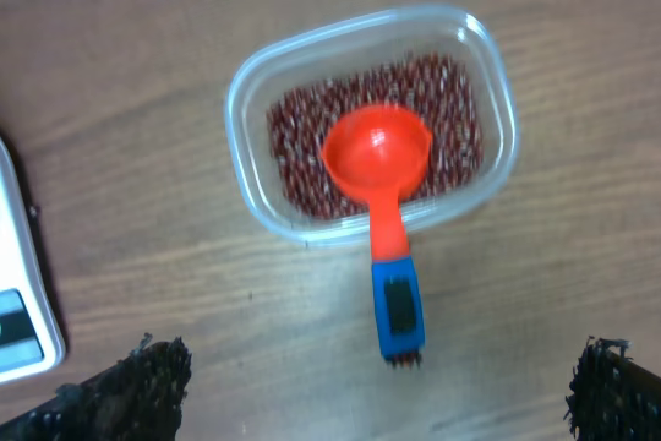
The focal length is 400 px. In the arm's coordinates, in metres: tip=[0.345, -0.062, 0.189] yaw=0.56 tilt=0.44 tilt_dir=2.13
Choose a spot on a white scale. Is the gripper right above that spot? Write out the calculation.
White scale: at (31, 348)
Going straight down, the gripper lands at: (386, 292)
Gap right in the image ≈ -0.253 m
Gap up in the image ≈ -0.056 m
Image right, in the arm's axes = (cos(yaw), sin(yaw)) = (cos(0.56), sin(0.56)) = (0.847, 0.531)
Image up, in the arm's axes = (-sin(yaw), cos(yaw)) = (-0.531, 0.847)
Move = gap right * image right + gap up * image up = -0.253 * (0.847, 0.531) + (-0.056) * (-0.531, 0.847) = (-0.185, -0.182) m
Goal = tip + move = (0.345, -0.062) + (-0.185, -0.182) = (0.160, -0.244) m
Distance to move = sqrt((-0.185)^2 + (-0.182)^2) = 0.260 m
Lined up (within 0.02 m)? 0.260 >= 0.02, so no
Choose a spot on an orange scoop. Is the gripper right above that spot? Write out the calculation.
Orange scoop: at (377, 142)
Going straight down, the gripper lands at: (386, 292)
Gap right in the image ≈ -0.007 m
Gap up in the image ≈ 0.087 m
Image right, in the arm's axes = (cos(yaw), sin(yaw)) = (cos(0.56), sin(0.56)) = (0.847, 0.531)
Image up, in the arm's axes = (-sin(yaw), cos(yaw)) = (-0.531, 0.847)
Move = gap right * image right + gap up * image up = -0.007 * (0.847, 0.531) + 0.087 * (-0.531, 0.847) = (-0.052, 0.070) m
Goal = tip + move = (0.345, -0.062) + (-0.052, 0.070) = (0.293, 0.008) m
Distance to move = sqrt((-0.052)^2 + 0.070^2) = 0.087 m
Lined up (within 0.02 m)? 0.087 >= 0.02, so no
